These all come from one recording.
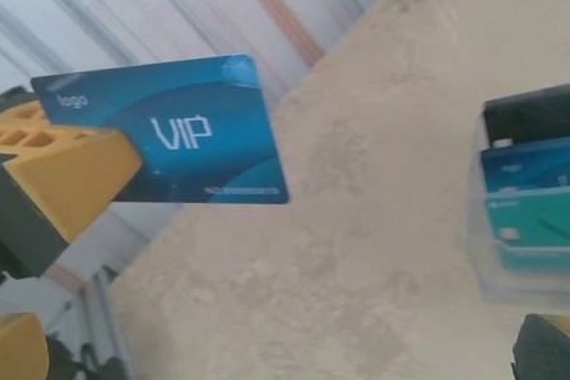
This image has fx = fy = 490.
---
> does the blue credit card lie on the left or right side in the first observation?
left
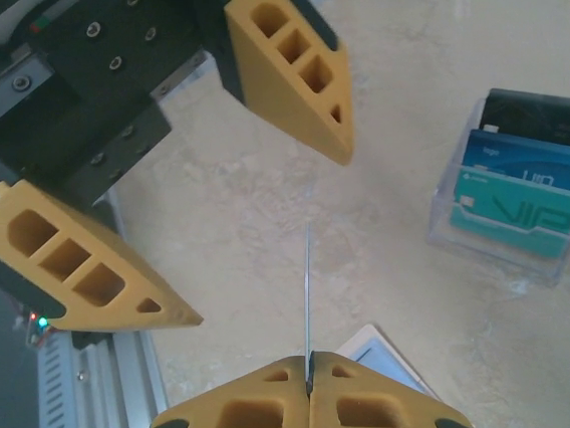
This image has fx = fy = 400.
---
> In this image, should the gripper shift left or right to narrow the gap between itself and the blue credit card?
right
